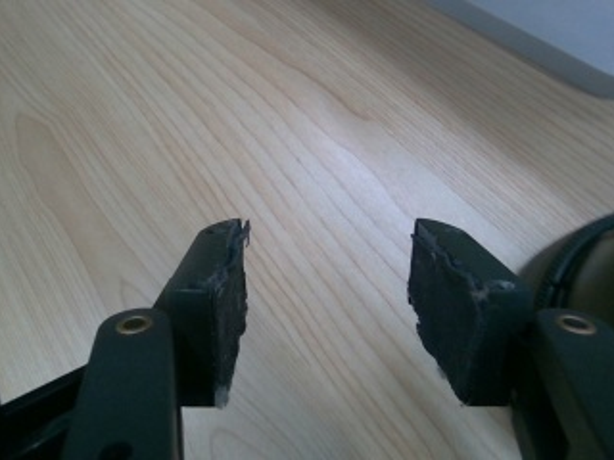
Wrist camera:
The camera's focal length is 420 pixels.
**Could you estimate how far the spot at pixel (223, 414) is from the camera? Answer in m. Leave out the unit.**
0.156

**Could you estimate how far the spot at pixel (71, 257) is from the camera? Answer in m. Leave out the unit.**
0.192

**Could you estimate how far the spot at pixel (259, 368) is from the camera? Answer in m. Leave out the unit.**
0.158

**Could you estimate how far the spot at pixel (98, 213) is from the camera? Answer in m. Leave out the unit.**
0.196

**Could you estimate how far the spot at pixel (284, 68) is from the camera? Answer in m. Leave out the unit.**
0.199

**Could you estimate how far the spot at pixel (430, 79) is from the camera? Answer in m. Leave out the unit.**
0.181

